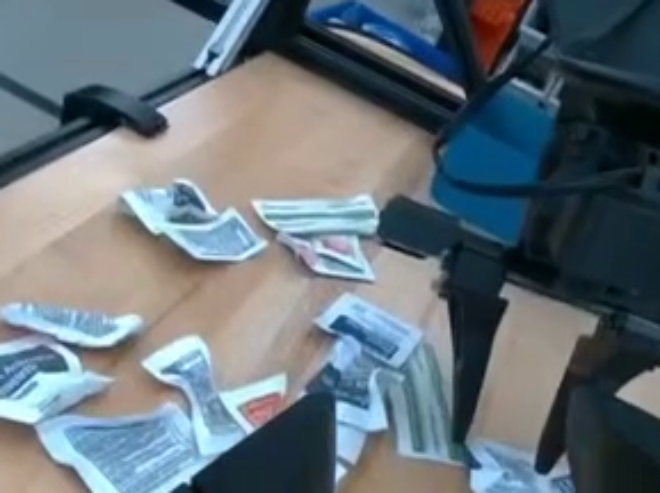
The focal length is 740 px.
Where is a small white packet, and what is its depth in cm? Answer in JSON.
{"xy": [87, 329], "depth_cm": 31.8}
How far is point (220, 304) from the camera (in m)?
0.376
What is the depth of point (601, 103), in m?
0.313
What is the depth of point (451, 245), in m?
0.323
